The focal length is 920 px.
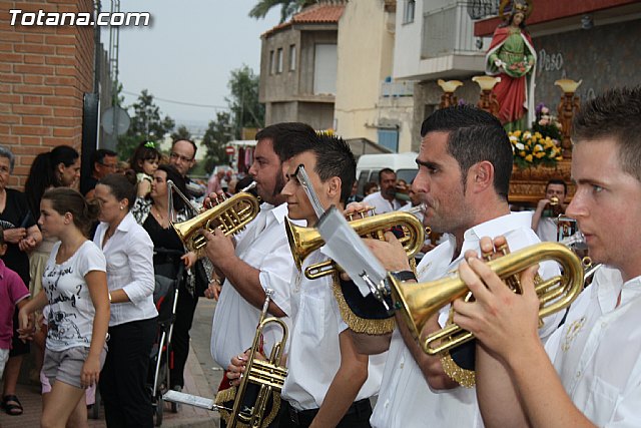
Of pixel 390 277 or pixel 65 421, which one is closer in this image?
pixel 390 277

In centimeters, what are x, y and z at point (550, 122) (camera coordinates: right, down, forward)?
(259, -103, 1033)

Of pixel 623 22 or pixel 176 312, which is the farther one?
pixel 623 22

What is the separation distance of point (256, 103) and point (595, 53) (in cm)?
5037

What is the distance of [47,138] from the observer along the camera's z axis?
8.20 metres

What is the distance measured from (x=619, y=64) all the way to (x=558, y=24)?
75.8 inches

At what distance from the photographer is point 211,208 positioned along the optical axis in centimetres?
485

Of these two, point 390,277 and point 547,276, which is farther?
point 547,276

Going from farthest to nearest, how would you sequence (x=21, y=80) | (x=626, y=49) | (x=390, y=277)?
(x=626, y=49) > (x=21, y=80) > (x=390, y=277)

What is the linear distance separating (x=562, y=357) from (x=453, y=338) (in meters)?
0.31

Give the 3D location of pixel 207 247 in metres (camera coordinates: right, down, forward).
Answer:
(-0.58, 0.17, 4.71)

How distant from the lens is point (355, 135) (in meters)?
35.5

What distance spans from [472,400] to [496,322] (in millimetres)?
870

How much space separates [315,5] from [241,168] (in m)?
11.5

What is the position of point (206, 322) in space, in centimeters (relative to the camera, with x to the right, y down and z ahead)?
(-151, 144, 1221)

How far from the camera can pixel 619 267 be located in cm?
217

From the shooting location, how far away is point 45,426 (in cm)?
511

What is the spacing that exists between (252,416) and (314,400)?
0.54 m

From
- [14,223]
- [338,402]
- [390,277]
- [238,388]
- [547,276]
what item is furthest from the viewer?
[14,223]

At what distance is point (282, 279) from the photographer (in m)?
4.40

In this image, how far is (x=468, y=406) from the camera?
2.84 m

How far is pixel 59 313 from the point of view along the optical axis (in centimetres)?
537

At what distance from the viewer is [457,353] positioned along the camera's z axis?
244 centimetres
